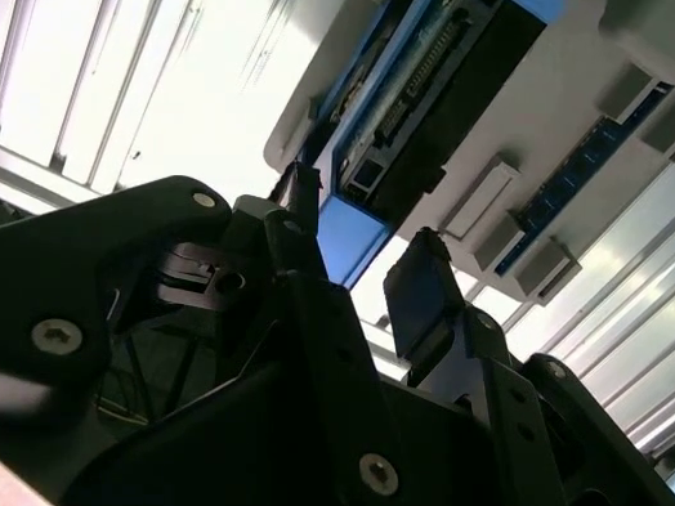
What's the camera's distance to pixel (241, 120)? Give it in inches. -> 11.7
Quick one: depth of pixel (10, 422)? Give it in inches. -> 2.4
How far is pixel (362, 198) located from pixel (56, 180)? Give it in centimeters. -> 24.5
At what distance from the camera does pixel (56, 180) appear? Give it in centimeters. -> 31.3
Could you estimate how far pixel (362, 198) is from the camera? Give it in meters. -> 0.152
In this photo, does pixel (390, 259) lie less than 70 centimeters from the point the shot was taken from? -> Yes
